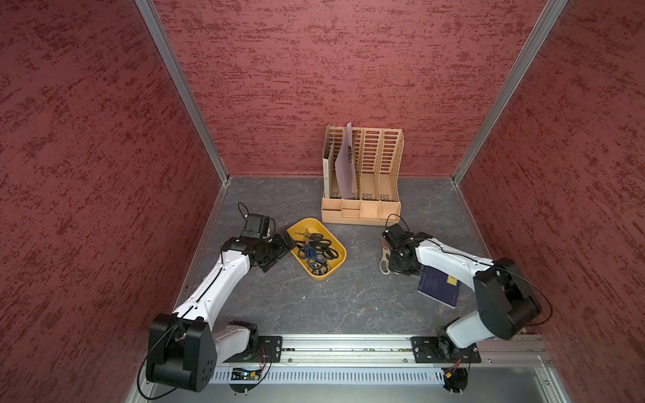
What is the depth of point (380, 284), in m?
0.895
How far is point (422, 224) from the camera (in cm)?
106.1
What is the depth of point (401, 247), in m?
0.672
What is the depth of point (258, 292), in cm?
87.0
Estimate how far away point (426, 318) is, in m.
0.823
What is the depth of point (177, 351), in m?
0.427
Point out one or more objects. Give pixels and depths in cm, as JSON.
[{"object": "lilac folder in organizer", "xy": [347, 185], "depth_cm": 109.9}, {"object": "beige folder in organizer", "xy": [327, 184], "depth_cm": 96.2}]
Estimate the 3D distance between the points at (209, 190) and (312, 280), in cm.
65.1
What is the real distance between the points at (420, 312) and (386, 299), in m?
0.119
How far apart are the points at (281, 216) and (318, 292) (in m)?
0.376
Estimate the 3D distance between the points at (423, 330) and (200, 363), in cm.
67.6
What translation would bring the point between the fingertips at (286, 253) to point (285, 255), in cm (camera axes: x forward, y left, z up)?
-9.4, -1.3, 1.5
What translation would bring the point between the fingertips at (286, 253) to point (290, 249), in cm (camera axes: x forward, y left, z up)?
-8.9, -2.8, 3.1
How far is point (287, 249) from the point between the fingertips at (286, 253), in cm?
10.4
